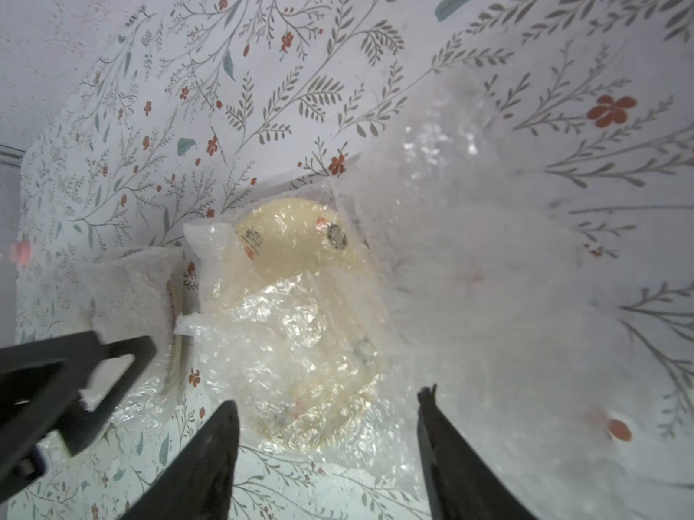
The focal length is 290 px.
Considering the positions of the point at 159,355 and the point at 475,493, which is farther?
the point at 159,355

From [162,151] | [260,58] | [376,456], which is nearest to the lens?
[376,456]

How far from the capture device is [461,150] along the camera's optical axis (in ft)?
0.54

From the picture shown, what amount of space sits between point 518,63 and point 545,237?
3.32 inches

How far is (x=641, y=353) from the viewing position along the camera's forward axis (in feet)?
0.42

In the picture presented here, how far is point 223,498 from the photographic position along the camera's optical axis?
3.23 inches

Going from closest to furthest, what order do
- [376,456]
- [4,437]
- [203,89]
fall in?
1. [4,437]
2. [376,456]
3. [203,89]

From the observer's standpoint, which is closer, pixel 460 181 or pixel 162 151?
pixel 460 181

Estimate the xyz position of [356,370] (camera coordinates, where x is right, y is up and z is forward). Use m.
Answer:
(0.005, -0.059, 0.170)

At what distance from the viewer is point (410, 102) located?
0.18 meters

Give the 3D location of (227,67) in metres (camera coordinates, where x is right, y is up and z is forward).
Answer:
(-0.114, 0.169, 0.263)

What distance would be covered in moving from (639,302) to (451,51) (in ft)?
0.48

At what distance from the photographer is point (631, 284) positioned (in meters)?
0.13

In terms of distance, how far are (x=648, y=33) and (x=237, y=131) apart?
257mm

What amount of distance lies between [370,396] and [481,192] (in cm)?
12.5

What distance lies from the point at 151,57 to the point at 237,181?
0.760 feet

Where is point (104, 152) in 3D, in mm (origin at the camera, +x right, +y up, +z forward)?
(-339, 140, 380)

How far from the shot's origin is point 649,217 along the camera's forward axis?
0.420ft

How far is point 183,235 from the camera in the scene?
11.10 inches

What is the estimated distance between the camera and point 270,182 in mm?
230

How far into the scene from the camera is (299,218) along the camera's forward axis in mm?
202

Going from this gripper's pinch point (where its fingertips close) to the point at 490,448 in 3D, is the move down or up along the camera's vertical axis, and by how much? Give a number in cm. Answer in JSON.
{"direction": "down", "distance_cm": 3.8}

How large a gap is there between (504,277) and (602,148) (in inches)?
2.60

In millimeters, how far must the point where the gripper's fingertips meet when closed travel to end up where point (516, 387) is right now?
100

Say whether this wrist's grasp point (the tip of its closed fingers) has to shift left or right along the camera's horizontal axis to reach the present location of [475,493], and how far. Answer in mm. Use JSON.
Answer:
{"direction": "right", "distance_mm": 32}

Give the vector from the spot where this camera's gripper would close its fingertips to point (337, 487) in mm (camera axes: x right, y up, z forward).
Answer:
(-1, -87, 92)
